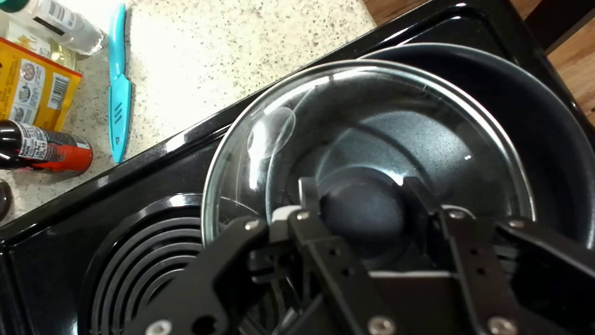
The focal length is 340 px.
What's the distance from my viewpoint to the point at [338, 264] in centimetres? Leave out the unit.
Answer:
9.3
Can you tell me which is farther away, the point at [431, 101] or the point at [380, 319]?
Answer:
point at [431, 101]
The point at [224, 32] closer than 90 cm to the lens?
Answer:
yes
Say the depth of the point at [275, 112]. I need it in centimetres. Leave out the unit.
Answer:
20.4
